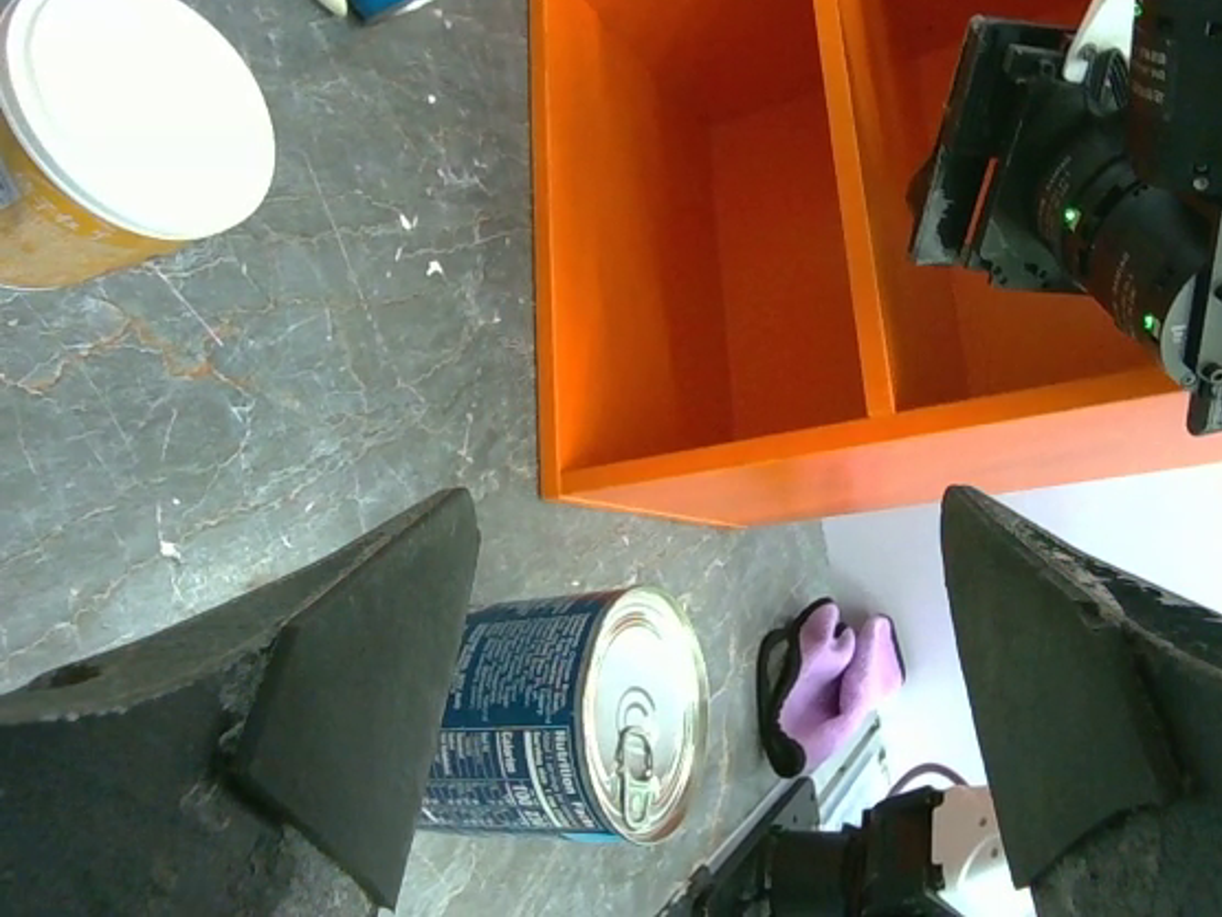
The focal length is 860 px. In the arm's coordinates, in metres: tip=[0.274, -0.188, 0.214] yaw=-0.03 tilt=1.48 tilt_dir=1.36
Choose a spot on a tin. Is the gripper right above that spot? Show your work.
Tin: pixel (574, 731)
Where the gripper would land: (42, 626)
Offset right in the picture ≈ 0.106 m
Offset up in the picture ≈ -0.022 m
Picture right, in the arm's axes = (cos(yaw), sin(yaw)) = (cos(-0.03), sin(-0.03)) = (1.000, -0.030)
Picture up, in the arm's axes = (-sin(yaw), cos(yaw)) = (0.030, 1.000)
Move = offset right * picture right + offset up * picture up = 0.106 * (1.000, -0.030) + (-0.022) * (0.030, 1.000) = (0.105, -0.025) m
Goal = tip + move = (0.274, -0.188) + (0.105, -0.025) = (0.379, -0.213) m
Distance to move = sqrt(0.105^2 + (-0.025)^2) = 0.108 m
Lined up (within 0.02 m)? 0.108 >= 0.02, so no
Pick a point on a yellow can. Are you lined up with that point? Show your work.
Yellow can: pixel (135, 113)
Where the gripper would land: (42, 626)
Offset right in the picture ≈ -0.055 m, after correcting for the viewing angle (in raw pixels, the point is right of the landing spot)
Offset up in the picture ≈ 0.105 m
Picture right, in the arm's axes = (cos(yaw), sin(yaw)) = (cos(-0.03), sin(-0.03)) = (1.000, -0.030)
Picture up, in the arm's axes = (-sin(yaw), cos(yaw)) = (0.030, 1.000)
Move = offset right * picture right + offset up * picture up = -0.055 * (1.000, -0.030) + 0.105 * (0.030, 1.000) = (-0.052, 0.107) m
Goal = tip + move = (0.274, -0.188) + (-0.052, 0.107) = (0.222, -0.081) m
Distance to move = sqrt((-0.052)^2 + 0.107^2) = 0.119 m
Lined up (within 0.02 m)? 0.119 >= 0.02, so no
